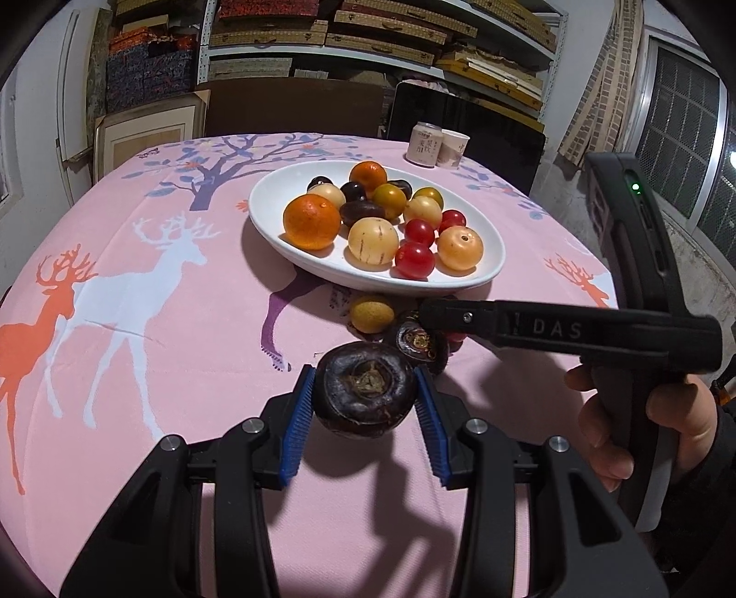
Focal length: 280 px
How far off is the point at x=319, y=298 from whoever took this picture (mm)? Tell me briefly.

Looking through the camera, the point at x=319, y=298 is about 207 millimeters away.

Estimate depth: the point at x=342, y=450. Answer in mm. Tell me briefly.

The point at x=342, y=450 sits 132 millimeters from the camera.

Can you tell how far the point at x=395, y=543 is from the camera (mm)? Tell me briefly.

The depth of the point at x=395, y=543 is 98 millimeters.

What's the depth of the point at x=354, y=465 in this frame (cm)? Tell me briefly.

Along the camera's viewing axis, the point at x=354, y=465 is 12.7 centimeters out.

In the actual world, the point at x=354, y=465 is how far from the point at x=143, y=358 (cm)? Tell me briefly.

The distance separating the point at x=354, y=465 and the point at x=143, y=358 is roughly 14.3 centimeters.

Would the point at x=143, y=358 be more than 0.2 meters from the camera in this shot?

No.

